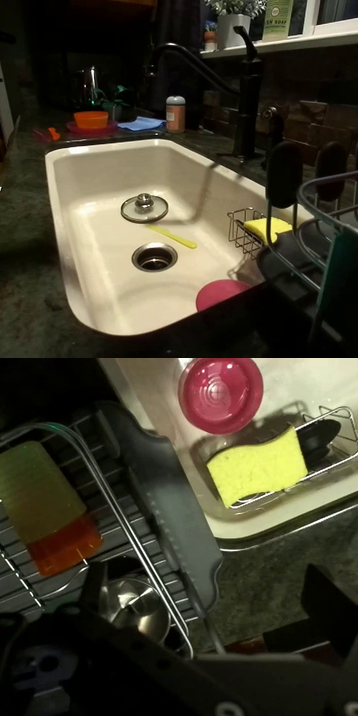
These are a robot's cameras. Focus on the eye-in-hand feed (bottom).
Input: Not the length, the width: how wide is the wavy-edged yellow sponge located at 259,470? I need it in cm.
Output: Around 6.9 cm, I'd say.
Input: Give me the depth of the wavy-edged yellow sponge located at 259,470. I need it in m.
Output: 0.475 m.
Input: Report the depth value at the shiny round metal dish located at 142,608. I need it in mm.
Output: It's about 435 mm away.
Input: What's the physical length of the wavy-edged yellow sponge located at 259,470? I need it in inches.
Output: Somewhere around 4.5 in.
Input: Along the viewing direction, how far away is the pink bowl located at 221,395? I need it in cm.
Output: About 58.6 cm.
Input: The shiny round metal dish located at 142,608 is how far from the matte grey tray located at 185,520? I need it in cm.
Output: Just about 11.8 cm.
